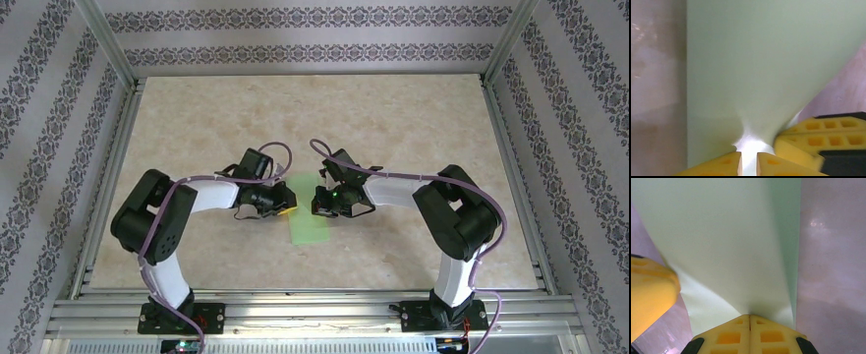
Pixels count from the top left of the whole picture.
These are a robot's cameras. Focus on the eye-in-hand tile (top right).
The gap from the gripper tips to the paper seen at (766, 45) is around 0.060 meters.
